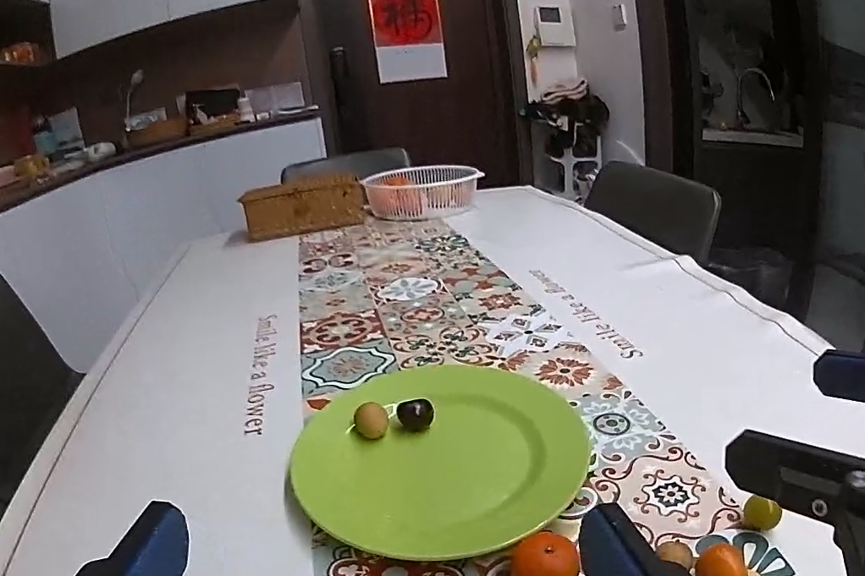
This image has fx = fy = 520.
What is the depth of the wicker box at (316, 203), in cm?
109.6
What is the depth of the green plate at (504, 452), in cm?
37.2
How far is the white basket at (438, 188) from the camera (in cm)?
111.6
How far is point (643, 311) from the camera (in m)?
0.567
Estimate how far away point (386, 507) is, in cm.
34.7
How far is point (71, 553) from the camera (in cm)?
33.6
